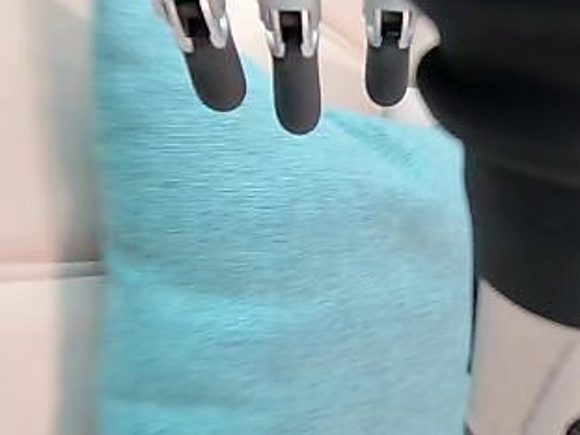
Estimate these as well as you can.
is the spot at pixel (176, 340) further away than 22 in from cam no
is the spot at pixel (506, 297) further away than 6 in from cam no
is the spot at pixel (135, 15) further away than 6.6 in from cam yes
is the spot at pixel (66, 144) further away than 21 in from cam no
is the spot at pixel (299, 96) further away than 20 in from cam no
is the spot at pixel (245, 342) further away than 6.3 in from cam yes
